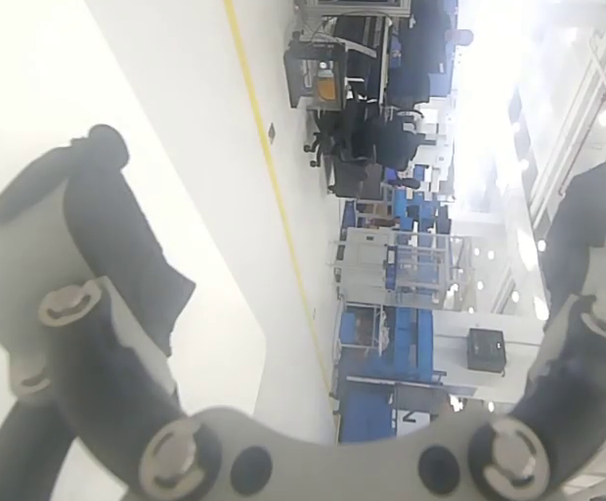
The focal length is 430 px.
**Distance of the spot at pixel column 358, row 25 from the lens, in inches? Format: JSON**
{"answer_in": 126.4}

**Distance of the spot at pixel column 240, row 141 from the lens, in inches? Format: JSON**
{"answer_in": 97.3}

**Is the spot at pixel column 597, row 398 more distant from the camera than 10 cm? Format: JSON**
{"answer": false}

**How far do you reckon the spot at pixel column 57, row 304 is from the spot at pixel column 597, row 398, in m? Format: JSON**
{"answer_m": 0.094}

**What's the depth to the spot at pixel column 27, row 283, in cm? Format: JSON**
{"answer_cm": 9.0}

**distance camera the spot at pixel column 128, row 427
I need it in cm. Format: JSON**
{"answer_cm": 8.1}

